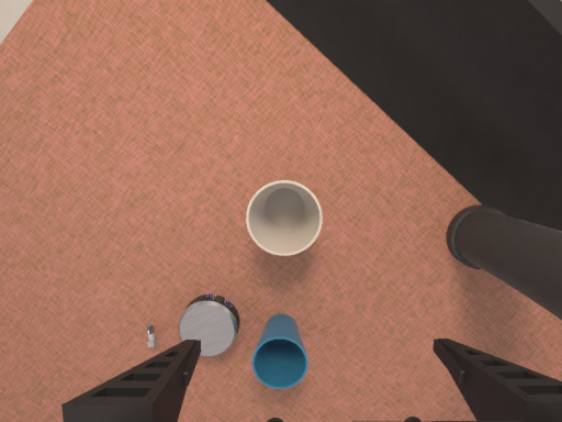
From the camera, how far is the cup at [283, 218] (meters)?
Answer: 0.534 m
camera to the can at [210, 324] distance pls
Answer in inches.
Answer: 20.7 in
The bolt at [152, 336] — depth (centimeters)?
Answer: 55.4 cm
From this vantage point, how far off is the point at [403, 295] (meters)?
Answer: 0.551 m
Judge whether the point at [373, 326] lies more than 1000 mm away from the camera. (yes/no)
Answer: no
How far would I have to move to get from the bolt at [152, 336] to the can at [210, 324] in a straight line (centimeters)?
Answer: 10.0 cm
